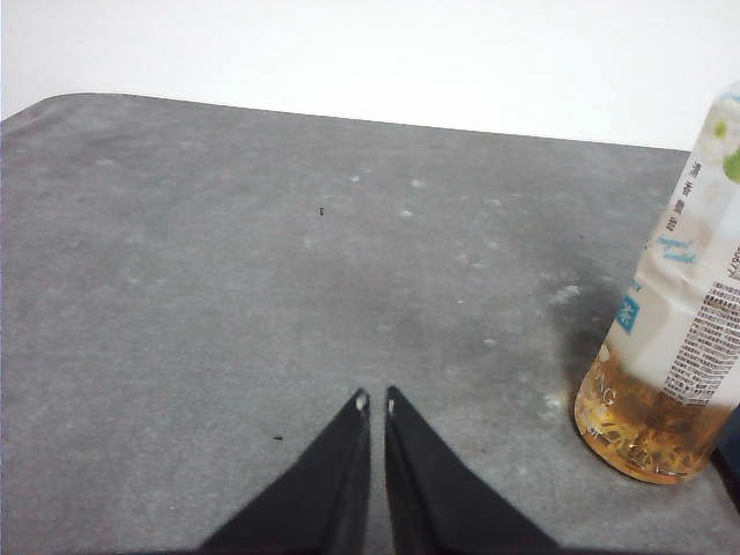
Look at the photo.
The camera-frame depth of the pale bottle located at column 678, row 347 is 20.6 cm.
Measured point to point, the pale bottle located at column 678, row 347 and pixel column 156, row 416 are 23.4 cm apart.
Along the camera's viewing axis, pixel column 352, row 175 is 53.7 cm out.
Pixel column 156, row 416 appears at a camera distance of 25.7 cm.
